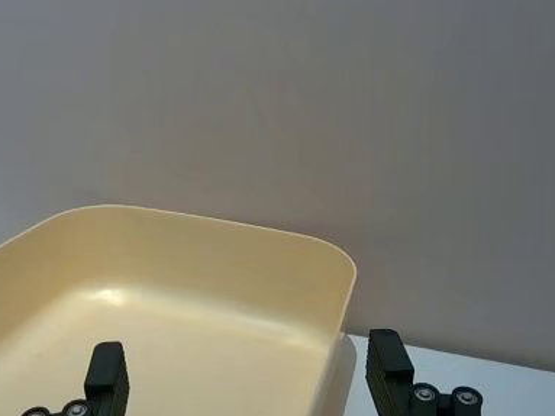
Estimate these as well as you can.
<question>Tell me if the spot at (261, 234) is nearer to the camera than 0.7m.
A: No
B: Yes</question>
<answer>B</answer>
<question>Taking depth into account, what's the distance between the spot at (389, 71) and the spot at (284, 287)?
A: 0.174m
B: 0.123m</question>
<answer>A</answer>
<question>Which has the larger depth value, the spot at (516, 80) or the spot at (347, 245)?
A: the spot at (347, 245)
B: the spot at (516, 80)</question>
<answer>A</answer>
